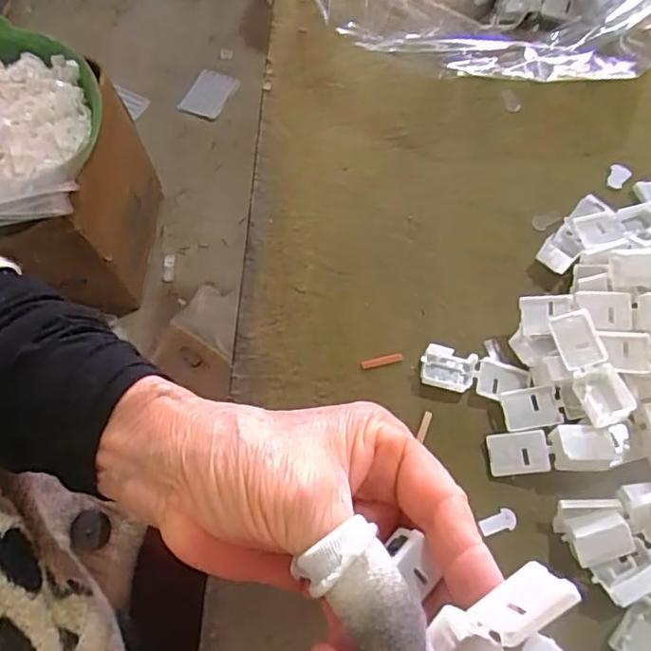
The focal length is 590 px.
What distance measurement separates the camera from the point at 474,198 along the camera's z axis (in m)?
0.350

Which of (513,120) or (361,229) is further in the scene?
(513,120)

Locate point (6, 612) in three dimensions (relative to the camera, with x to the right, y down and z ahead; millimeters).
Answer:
(-137, 123, 252)

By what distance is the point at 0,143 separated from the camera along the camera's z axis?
80.7 centimetres

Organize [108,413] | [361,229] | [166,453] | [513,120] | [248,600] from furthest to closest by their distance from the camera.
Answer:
[513,120]
[361,229]
[248,600]
[108,413]
[166,453]

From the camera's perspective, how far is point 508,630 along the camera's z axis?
173 millimetres

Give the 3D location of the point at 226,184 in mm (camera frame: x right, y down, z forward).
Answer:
(-209, -297, 1238)

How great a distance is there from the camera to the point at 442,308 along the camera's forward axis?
32.1cm

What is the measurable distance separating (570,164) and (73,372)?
1.000 ft

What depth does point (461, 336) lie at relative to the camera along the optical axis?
1.025ft

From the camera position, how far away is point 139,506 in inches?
8.65

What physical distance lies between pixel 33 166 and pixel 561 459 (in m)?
0.775

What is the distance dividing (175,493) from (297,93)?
0.898ft

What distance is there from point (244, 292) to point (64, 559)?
161 millimetres

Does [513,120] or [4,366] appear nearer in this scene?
[4,366]

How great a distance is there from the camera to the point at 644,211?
0.337 meters

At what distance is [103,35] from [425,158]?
1.256 m

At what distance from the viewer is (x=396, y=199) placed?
349 millimetres

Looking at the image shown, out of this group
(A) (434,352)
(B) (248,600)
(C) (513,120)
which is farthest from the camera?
(C) (513,120)

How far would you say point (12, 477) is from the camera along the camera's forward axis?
296mm

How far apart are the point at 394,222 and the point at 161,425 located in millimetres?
188

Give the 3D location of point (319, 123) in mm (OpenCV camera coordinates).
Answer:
(-4, -126, 367)

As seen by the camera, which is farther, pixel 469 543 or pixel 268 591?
pixel 268 591
